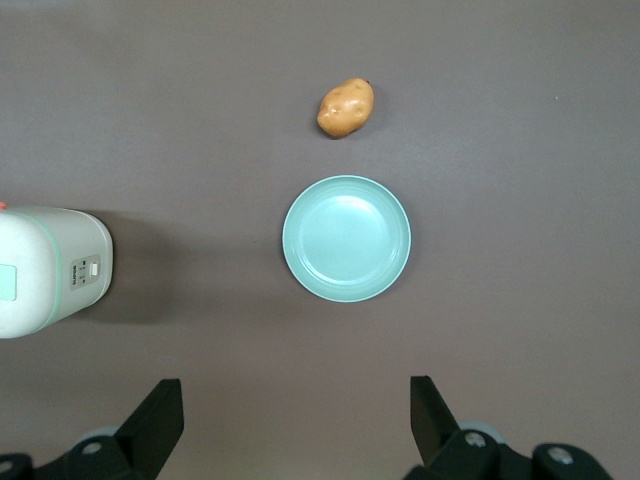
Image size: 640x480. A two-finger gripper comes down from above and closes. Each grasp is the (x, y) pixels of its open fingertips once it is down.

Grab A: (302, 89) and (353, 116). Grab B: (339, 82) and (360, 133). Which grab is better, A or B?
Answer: B

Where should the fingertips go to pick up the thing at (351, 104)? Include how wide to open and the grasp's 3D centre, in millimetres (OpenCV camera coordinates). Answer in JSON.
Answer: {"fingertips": [[331, 85], [361, 134]], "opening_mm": 85, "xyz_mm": [33, -195, 577]}

